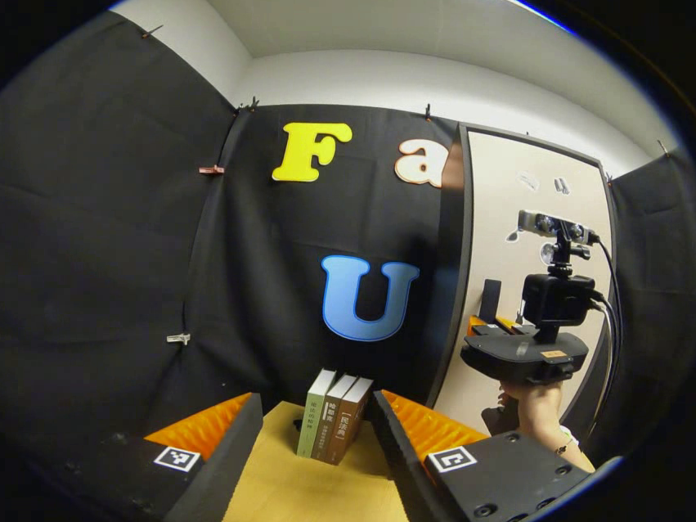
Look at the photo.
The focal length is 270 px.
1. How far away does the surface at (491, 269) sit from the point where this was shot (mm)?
422
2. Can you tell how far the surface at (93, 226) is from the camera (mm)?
440
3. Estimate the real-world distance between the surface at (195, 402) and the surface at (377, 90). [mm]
1866
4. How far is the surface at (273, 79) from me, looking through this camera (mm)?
1099
